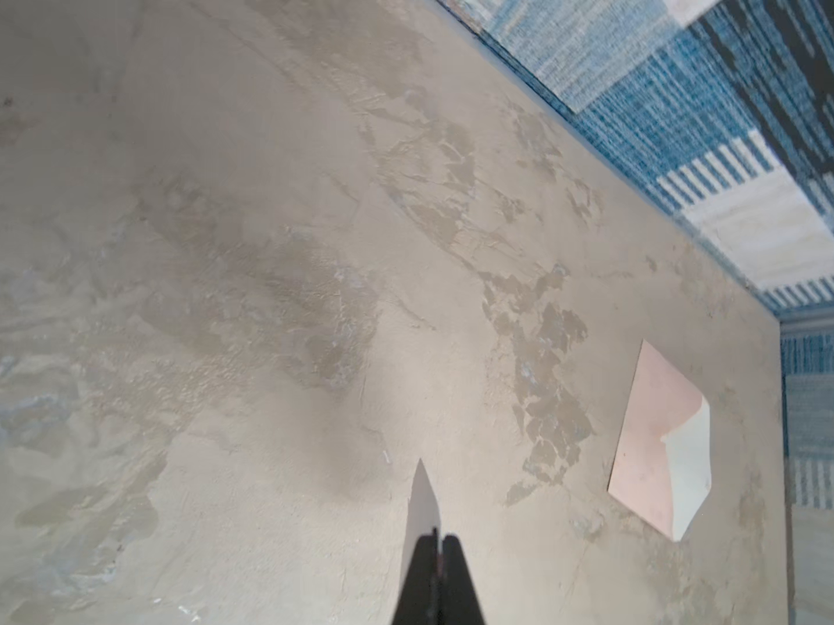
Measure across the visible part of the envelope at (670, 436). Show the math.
Actual size ≈ 16.5 cm
Opposite edges: (649, 525), (685, 376)
Size in the image = √((685 - 649)² + (525 - 376)²) = 153 px
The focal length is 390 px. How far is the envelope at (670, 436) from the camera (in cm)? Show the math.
Depth = focal length × actual size / size in the image = 390 × 16.5 / 153 = 42.1 cm
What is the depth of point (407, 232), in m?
0.281
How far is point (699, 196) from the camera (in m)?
0.498
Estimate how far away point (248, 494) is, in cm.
20.8
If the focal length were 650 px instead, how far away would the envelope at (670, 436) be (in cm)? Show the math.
Depth = focal length × actual size / size in the image = 650 × 16.5 / 153 = 70.1 cm
